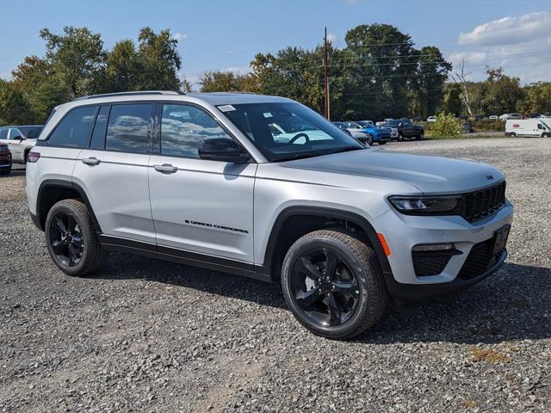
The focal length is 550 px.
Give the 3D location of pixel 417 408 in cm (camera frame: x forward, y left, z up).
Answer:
(314, -81, -114)

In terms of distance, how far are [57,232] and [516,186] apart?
32.0 ft

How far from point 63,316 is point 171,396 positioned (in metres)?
1.90

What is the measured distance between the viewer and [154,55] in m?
69.8

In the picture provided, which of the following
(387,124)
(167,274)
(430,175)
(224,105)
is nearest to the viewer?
(430,175)

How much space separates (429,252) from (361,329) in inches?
29.3

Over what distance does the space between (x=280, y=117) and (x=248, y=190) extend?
3.26 ft

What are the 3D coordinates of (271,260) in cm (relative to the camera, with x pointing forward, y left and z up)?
(436, 3, -42)

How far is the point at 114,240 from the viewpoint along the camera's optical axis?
546 cm

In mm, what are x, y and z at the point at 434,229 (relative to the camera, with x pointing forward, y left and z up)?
(3715, -1066, -153)

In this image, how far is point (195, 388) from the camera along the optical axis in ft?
11.4

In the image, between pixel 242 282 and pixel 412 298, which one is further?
pixel 242 282

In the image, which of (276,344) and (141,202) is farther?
(141,202)

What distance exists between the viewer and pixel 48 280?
592cm

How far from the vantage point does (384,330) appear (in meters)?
4.24

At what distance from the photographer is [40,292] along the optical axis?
5.50m

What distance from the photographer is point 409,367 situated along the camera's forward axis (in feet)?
11.9

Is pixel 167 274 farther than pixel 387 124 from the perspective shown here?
No

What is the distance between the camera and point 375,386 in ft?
11.1

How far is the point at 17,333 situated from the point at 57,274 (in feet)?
5.53

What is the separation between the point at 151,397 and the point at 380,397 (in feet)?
4.53

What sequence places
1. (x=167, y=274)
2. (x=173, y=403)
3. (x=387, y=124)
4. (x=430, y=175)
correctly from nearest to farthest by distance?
(x=173, y=403)
(x=430, y=175)
(x=167, y=274)
(x=387, y=124)

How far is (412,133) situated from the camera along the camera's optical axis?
135 feet
